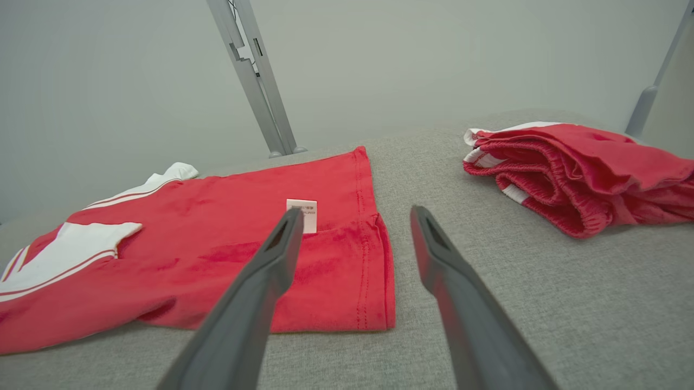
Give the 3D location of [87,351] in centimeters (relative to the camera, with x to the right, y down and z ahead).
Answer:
(-20.2, 12.5, 19.6)

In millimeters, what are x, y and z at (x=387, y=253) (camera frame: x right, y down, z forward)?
(33, 48, 209)

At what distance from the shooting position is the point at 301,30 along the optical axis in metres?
0.560

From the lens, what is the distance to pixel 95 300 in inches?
8.37

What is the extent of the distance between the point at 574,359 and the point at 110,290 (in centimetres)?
34.2

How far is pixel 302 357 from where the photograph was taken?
0.555 ft

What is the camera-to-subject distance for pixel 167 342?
19.2cm

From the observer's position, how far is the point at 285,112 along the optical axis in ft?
2.185

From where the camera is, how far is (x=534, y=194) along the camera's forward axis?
0.217 meters

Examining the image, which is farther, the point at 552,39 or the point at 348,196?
the point at 552,39

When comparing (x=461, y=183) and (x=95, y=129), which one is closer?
(x=461, y=183)

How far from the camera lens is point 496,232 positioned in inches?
8.60

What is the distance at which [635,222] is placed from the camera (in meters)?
0.190

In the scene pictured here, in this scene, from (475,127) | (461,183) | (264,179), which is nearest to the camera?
(461,183)

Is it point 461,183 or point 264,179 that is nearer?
point 461,183

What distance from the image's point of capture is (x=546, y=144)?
197mm

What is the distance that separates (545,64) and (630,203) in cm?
59.8

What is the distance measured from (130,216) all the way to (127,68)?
1.489ft

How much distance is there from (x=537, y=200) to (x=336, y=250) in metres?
0.178

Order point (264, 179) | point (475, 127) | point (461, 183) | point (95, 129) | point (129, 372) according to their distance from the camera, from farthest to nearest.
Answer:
point (95, 129) > point (475, 127) > point (264, 179) > point (461, 183) > point (129, 372)

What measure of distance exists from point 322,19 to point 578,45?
593mm

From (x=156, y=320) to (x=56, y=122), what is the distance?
0.785 meters

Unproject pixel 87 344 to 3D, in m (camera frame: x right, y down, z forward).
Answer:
(-0.206, 0.122, 0.201)
